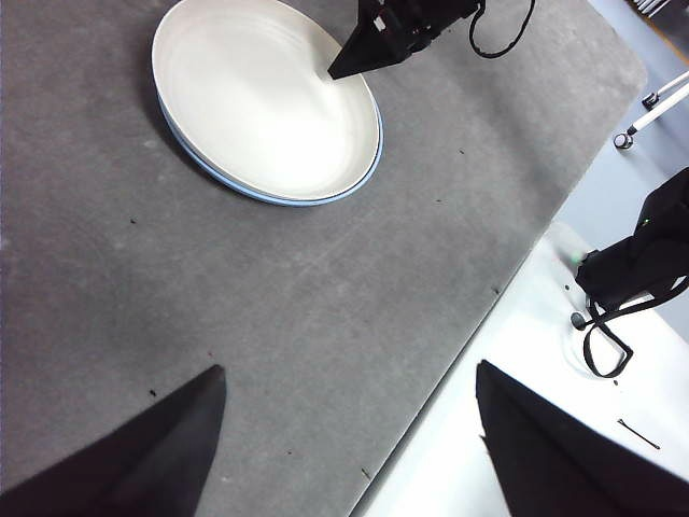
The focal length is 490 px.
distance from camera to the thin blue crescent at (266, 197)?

about 15.4 inches

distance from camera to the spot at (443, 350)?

about 16.7 inches

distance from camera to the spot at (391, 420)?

about 14.9 inches

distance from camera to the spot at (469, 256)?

about 18.9 inches

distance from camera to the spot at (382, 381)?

about 15.3 inches

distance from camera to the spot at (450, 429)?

about 15.6 inches

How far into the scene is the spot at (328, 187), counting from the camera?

about 16.9 inches

